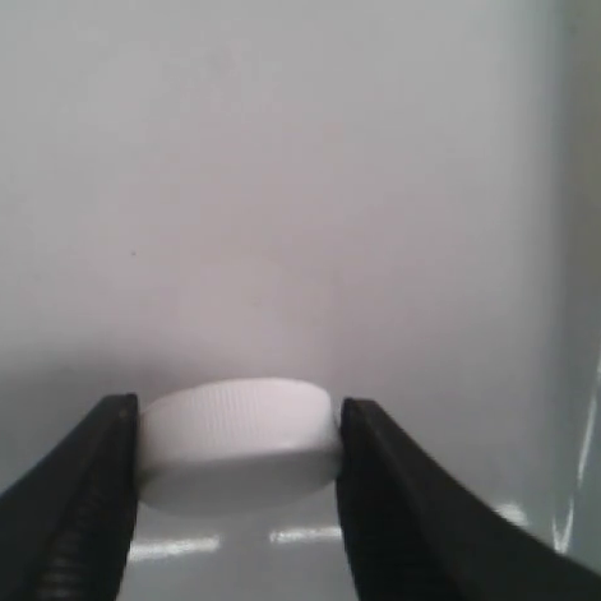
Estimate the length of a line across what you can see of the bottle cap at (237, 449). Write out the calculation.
Physical size ≈ 2.1 cm
Edge pixels: (227, 380), (246, 512)
Size in pixels = √((246 - 227)² + (512 - 380)²) = 133 px
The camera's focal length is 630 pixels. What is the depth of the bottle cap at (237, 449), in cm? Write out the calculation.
Depth = focal length × physical size / size in pixels = 630 × 2.1 / 133 = 9.9 cm
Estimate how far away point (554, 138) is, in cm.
10.5
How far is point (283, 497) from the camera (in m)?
0.082
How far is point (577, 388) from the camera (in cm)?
12.7
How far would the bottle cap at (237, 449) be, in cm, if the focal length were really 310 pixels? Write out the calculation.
Depth = focal length × physical size / size in pixels = 310 × 2.1 / 133 = 4.9 cm
